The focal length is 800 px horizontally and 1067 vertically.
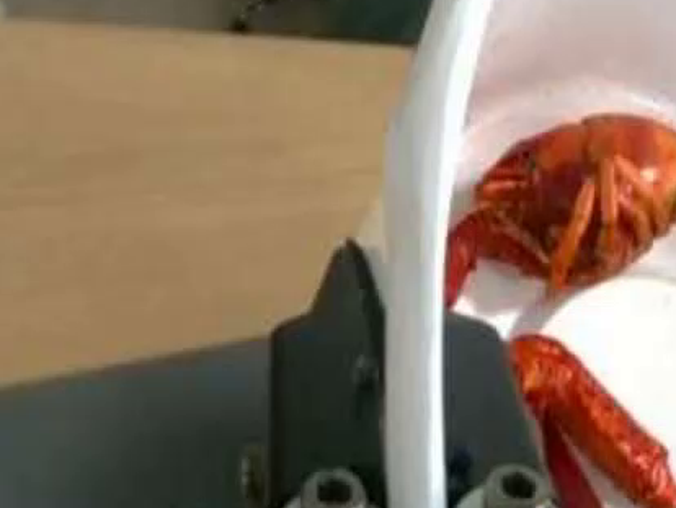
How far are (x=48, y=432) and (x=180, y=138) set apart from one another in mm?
261

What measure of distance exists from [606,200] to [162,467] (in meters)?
0.378

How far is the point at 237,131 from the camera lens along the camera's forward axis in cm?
73.4

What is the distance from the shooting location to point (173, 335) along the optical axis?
1.914ft

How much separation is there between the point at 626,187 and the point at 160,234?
462 millimetres

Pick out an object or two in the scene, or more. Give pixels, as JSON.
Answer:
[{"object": "red scraps", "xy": [587, 196]}]

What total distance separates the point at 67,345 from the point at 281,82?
349 millimetres

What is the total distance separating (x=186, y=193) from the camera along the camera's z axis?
0.663m

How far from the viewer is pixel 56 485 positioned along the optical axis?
482 mm

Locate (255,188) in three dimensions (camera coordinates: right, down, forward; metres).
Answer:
(-0.074, -0.044, 0.706)

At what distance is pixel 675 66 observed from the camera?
0.731 feet

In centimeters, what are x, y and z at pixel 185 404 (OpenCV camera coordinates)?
(-10.9, 8.0, 55.7)

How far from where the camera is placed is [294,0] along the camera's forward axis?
240.1 centimetres

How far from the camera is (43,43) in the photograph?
66.5 cm

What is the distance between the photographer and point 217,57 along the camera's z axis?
0.779 metres
